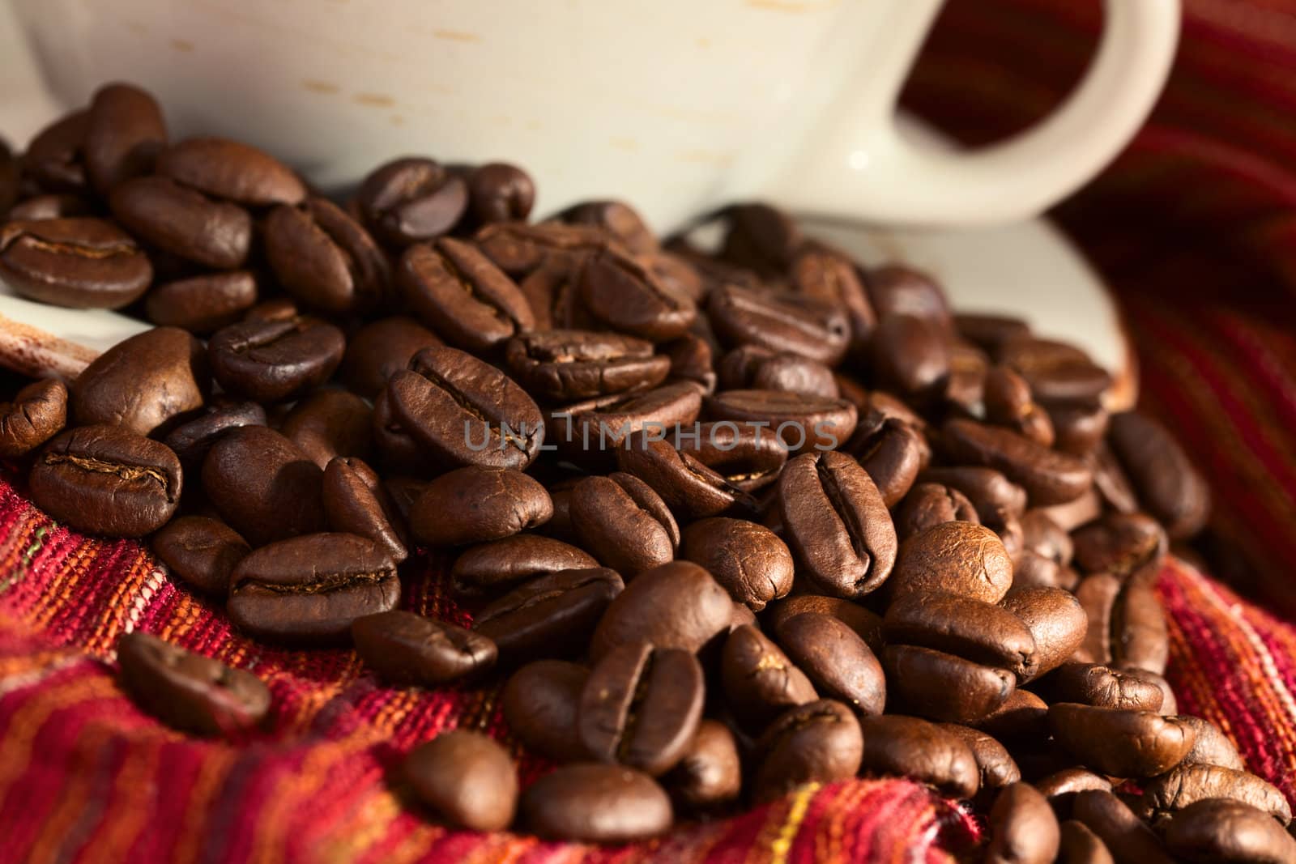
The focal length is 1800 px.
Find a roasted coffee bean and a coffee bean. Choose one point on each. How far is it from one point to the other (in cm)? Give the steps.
Roasted coffee bean: at (583, 364), depth ≈ 13.0 cm
Coffee bean: at (311, 587), depth ≈ 11.8 cm
Difference across the image ≈ 2.3 cm
Depth difference = 13.0 − 11.8 = 1.2 cm
Distance = √(difference across the image² + depth difference²) = √(2.3² + 1.2²) = 2.6 cm
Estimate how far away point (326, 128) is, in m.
0.15
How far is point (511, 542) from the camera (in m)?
0.12
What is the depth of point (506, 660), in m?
0.12
